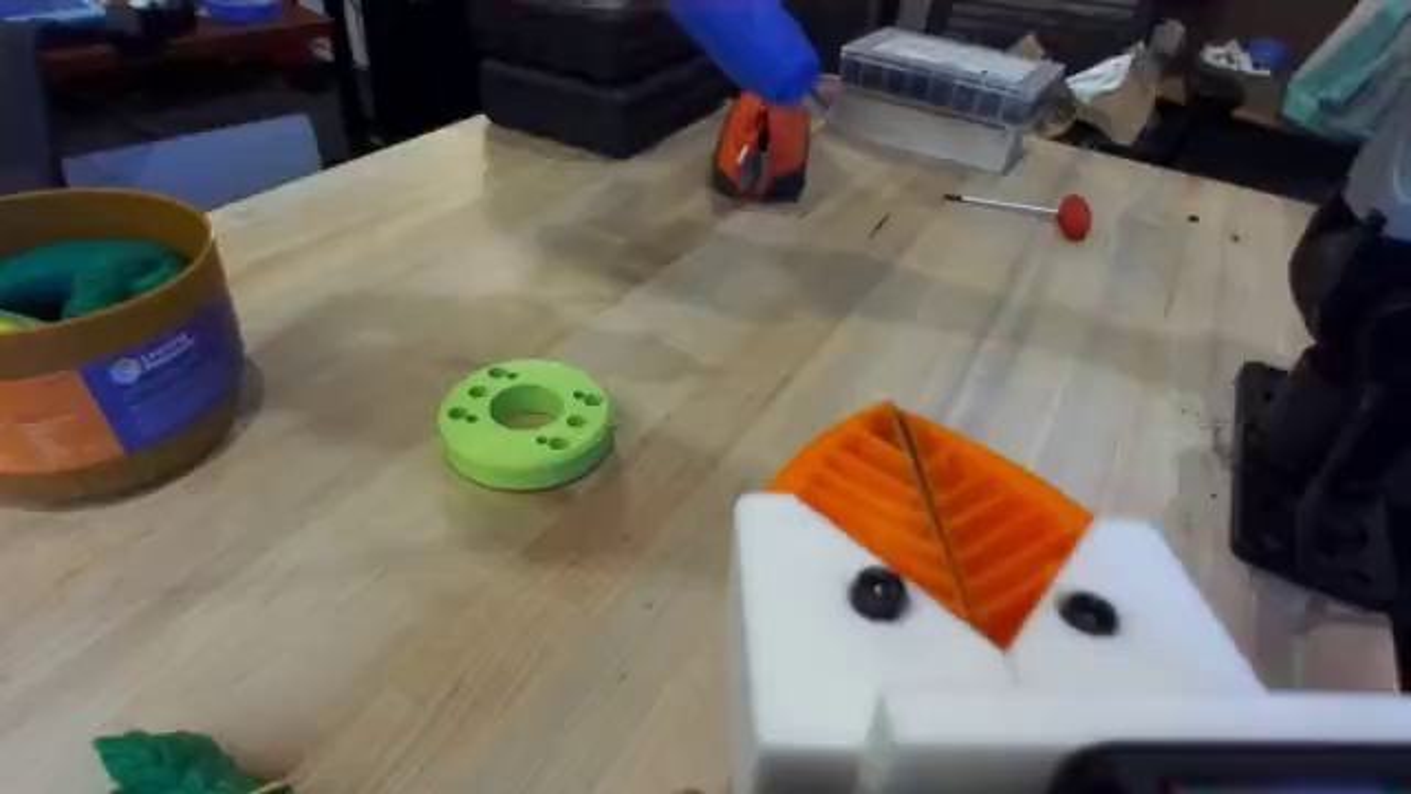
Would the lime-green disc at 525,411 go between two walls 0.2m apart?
Yes
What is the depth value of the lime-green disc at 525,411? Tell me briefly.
The lime-green disc at 525,411 lies at roughly 43.9cm from the camera.
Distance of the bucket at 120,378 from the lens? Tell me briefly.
From the lens, the bucket at 120,378 is about 33.6cm away.
